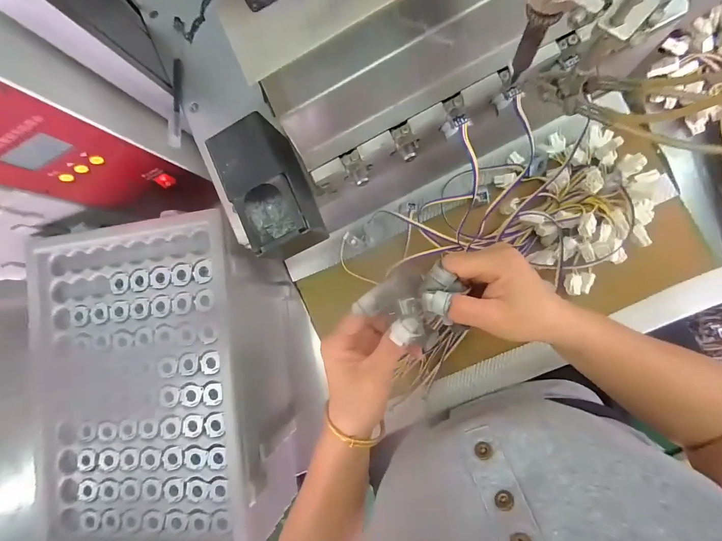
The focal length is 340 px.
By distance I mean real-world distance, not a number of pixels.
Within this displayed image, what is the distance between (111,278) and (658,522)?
0.550 m

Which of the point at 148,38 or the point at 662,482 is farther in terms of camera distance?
the point at 148,38

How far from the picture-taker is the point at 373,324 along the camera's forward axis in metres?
0.289

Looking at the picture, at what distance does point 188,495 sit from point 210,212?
330 mm

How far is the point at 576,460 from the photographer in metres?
0.212

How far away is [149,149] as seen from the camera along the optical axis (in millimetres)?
366

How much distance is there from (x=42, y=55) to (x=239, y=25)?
17.1cm

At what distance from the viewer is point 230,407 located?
37.7 centimetres

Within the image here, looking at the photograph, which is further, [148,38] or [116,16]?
[148,38]

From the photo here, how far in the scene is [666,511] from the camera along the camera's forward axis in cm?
17.5

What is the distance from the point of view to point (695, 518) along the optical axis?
168mm

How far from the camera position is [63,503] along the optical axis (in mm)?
426

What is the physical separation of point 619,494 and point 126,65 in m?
0.501

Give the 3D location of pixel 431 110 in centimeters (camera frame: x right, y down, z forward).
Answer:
(5.5, -12.4, 26.0)

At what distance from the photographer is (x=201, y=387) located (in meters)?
0.395

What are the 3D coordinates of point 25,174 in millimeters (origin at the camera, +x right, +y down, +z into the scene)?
(-330, -95, 329)

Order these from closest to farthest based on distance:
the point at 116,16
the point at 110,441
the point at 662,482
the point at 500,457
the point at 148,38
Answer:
the point at 662,482
the point at 500,457
the point at 116,16
the point at 148,38
the point at 110,441

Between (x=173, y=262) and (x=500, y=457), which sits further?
(x=173, y=262)

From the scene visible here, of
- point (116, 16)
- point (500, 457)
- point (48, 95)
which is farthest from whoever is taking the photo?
point (116, 16)

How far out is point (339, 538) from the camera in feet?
0.950

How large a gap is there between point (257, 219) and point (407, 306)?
0.526ft

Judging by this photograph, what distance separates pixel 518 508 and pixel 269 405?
30.3cm

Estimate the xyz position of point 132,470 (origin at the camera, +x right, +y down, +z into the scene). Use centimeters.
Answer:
(-27.7, 24.3, 40.7)
